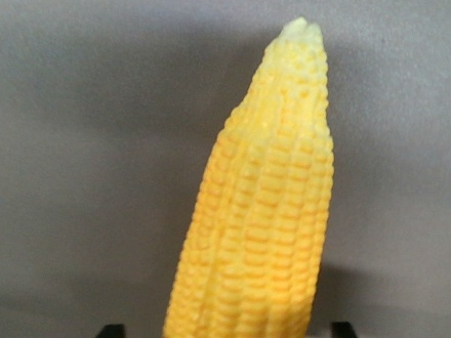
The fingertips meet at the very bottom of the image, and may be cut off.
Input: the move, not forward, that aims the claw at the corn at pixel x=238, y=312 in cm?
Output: Right by 0.5 cm and up by 2.9 cm.
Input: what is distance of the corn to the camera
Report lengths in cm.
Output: About 11.6 cm.
